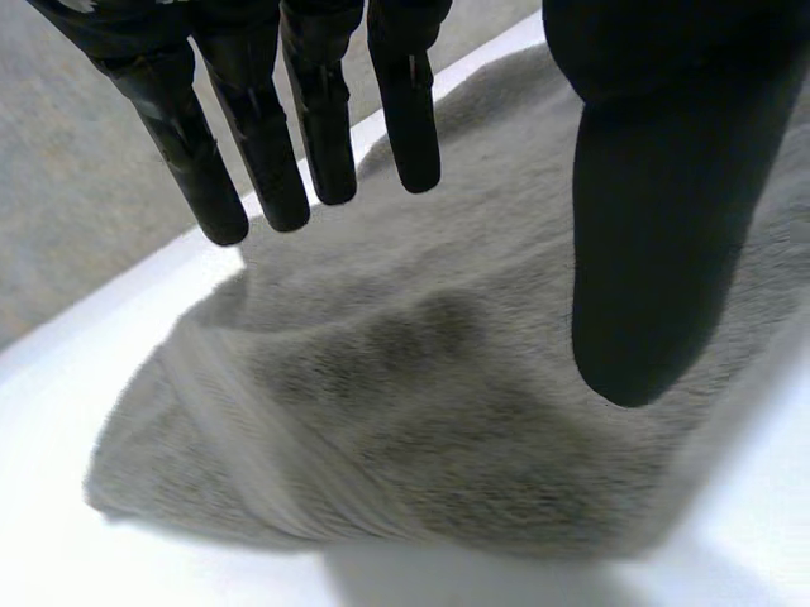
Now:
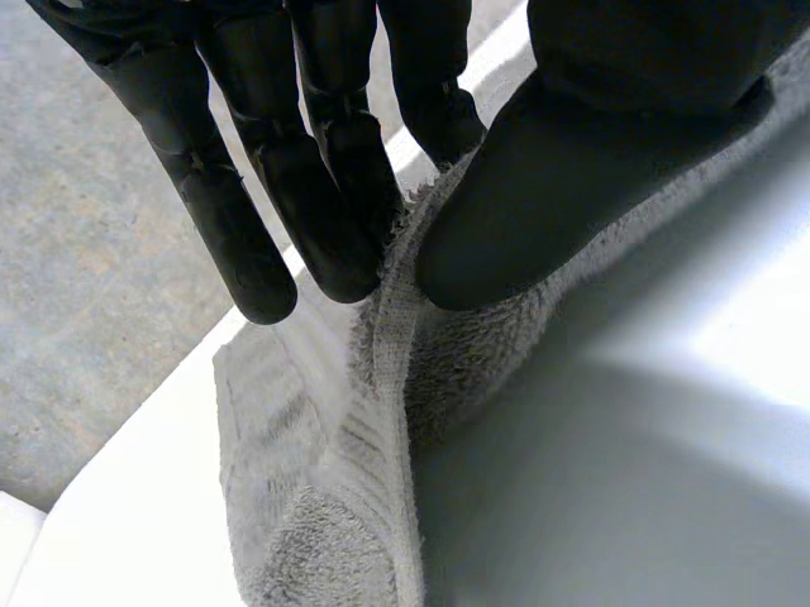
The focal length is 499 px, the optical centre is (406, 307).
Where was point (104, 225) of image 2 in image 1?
[70, 137]
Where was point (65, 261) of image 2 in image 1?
[26, 161]
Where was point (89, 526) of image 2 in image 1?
[5, 398]
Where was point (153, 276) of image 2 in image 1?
[108, 194]
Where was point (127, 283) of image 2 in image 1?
[82, 195]
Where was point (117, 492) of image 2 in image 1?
[35, 376]
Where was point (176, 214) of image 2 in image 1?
[141, 143]
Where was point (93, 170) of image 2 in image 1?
[69, 84]
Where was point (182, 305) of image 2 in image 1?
[130, 226]
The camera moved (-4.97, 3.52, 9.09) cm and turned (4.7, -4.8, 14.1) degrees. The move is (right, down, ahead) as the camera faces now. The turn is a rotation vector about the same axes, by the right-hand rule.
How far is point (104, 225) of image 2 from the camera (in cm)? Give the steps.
Same point in image 1: (70, 137)
Lens distortion: small
Corrected for the turn = (70, 137) rotated by (-4.7, 4.8, -14.1) degrees = (109, 264)
Shift in y = 264 − 225 = 39 px
Pixels from centre = 264 − 307 = -43 px
Depth = (focal length × move down − pixels from centre × move ahead) ÷ shift = (499 × 3.52 − (-43) × 9.09) ÷ 39 = (1756.48 − (-390.87)) ÷ 39 = 2147.35 ÷ 39 = 55.1 cm
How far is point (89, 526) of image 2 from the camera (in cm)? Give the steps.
Same point in image 1: (5, 398)
Lens distortion: small
Corrected for the turn = (5, 398) rotated by (-4.7, 4.8, -14.1) degrees = (97, 522)
Shift in x = 97 − 89 = 8 px, too small to triangulate
Depth ≈ 41.1 cm
